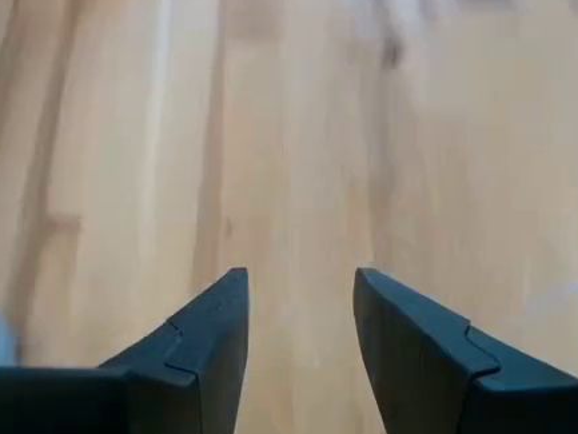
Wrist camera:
What depth does the camera see the point at (26,227) at?
1: 14 cm
2: 27 cm
=> 2
From where the camera stands, is the point at (251,62) or the point at (239,222) closer?
1: the point at (251,62)
2: the point at (239,222)
=> 2
Could you work out the distance between the point at (264,334) and the point at (251,62)?
1: 9 cm
2: 20 cm
=> 2
How much distance separates the camera from the point at (264,334)?
1: 25 cm
2: 14 cm
=> 1
Need depth of the point at (136,103) from the camera.
1: 68 cm
2: 31 cm
3: 6 cm
4: 14 cm
=> 2
